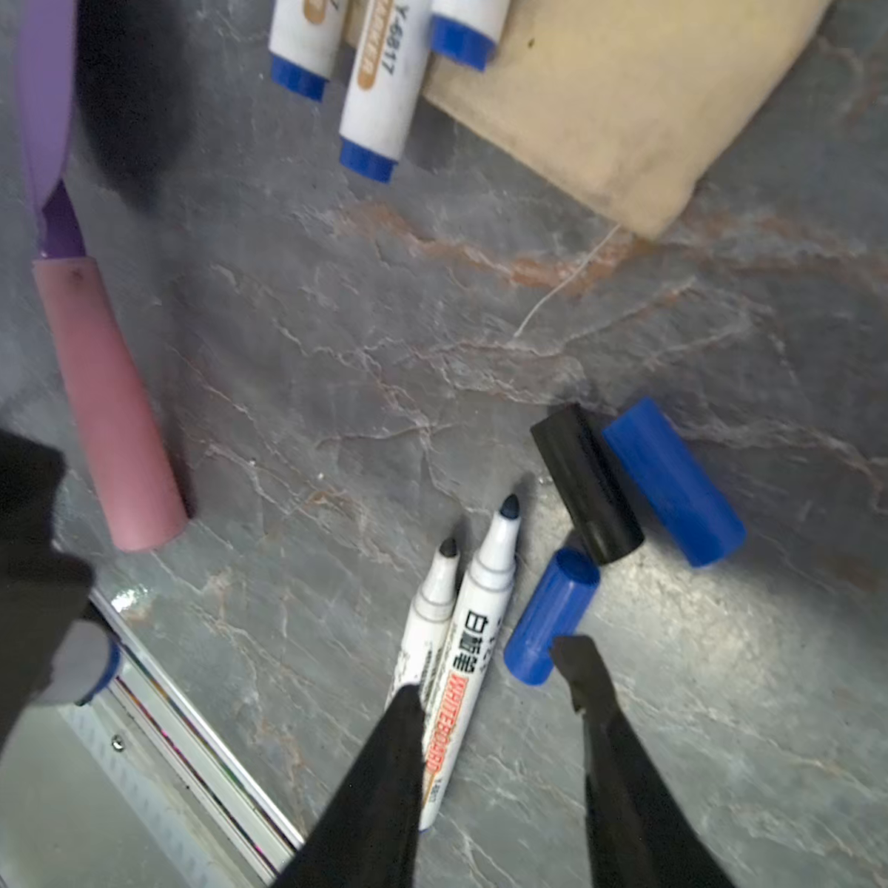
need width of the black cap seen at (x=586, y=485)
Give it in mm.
13 millimetres
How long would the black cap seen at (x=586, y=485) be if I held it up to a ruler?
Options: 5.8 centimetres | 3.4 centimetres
3.4 centimetres
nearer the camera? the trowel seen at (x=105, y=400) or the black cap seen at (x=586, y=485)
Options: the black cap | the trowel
the black cap
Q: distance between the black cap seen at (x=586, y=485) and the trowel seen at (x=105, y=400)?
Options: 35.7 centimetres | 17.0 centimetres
17.0 centimetres
